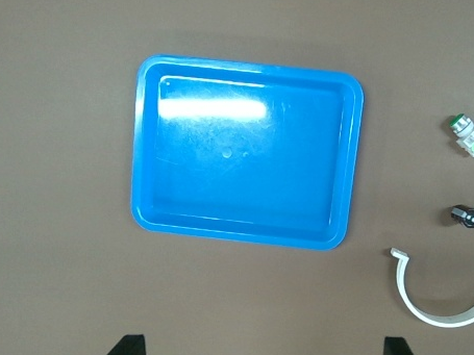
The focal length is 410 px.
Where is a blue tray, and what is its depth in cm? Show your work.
Location: (246, 148)
Opposite edges: (135, 140), (354, 163)
Size in pixels = √((354 − 135)² + (163 − 140)²) = 220 px
Real size ≈ 33.1 cm
Depth = focal length × real size / size in pixels = 410 × 33.1 / 220 = 61.7 cm
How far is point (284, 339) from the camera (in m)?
0.676
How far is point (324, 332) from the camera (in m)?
0.672
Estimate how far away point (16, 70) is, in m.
0.622
